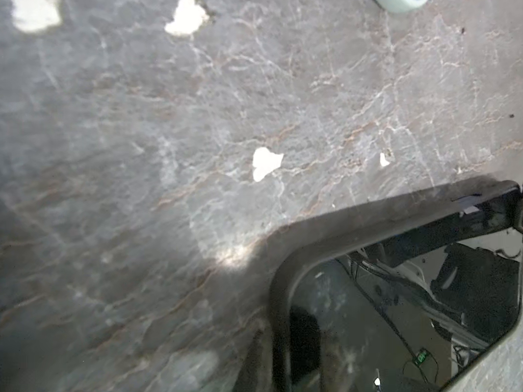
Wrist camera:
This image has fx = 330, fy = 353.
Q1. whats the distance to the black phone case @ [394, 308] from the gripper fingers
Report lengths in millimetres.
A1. 40 millimeters

